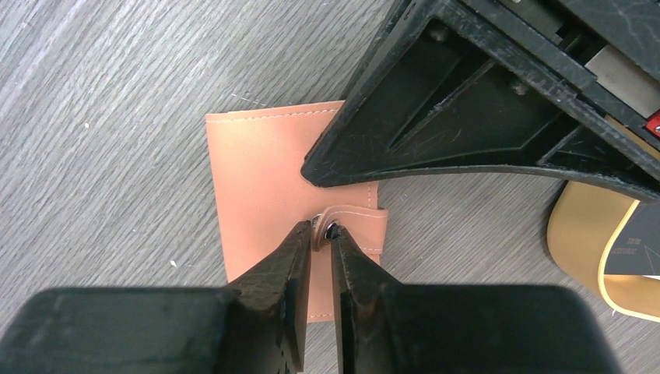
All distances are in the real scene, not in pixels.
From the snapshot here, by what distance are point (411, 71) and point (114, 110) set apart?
0.423 feet

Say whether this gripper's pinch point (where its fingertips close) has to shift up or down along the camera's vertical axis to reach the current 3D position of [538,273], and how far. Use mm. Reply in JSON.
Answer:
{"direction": "down", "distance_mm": 35}

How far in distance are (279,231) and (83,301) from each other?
0.401 ft

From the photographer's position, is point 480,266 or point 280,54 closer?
point 280,54

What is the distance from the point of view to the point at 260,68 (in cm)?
15.1

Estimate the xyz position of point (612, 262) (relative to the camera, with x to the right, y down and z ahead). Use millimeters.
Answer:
(156, 39, 181)

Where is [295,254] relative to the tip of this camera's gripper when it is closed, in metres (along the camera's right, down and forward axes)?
(-0.007, 0.002, -0.044)

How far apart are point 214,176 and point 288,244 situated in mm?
57

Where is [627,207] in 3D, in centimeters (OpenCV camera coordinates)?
(13.9, 0.8, 15.3)

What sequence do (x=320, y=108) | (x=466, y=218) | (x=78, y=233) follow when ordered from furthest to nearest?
(x=466, y=218) → (x=78, y=233) → (x=320, y=108)

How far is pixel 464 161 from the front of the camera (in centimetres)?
12.0

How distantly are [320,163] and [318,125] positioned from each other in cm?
1.7

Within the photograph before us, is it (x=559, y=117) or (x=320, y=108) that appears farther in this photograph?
(x=320, y=108)

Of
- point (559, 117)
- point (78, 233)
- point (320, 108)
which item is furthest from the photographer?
point (78, 233)

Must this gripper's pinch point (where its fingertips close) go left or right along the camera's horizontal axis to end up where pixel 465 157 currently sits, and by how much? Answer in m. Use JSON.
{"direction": "right", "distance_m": 0.053}

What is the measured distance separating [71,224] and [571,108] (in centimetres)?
20.9

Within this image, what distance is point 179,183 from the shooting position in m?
0.164

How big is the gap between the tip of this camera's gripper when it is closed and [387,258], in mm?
63

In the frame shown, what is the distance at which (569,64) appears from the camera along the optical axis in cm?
8.5

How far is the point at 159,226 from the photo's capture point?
170mm

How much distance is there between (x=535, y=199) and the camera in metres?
0.195

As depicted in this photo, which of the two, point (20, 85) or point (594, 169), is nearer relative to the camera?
point (594, 169)

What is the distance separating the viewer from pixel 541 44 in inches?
3.27

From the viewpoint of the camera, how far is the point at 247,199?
0.154 m

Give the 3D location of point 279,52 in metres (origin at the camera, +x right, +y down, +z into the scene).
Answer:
(-0.021, -0.062, 0.150)

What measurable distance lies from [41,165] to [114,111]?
43mm

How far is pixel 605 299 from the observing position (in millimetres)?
169
